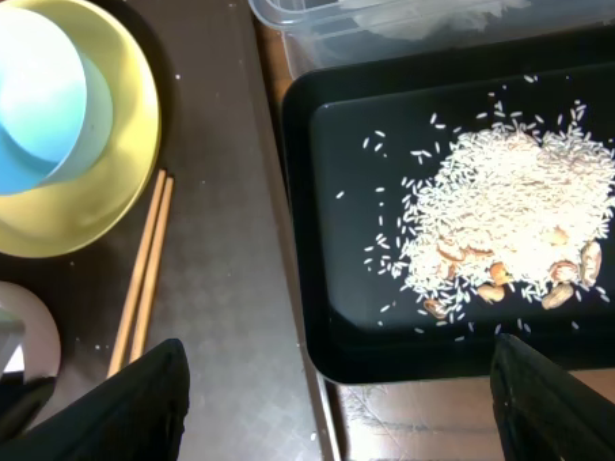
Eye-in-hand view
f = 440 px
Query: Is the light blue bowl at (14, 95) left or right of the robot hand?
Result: Left.
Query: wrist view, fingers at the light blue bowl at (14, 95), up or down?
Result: Up.
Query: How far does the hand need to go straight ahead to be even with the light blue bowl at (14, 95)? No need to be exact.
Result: 259 millimeters.
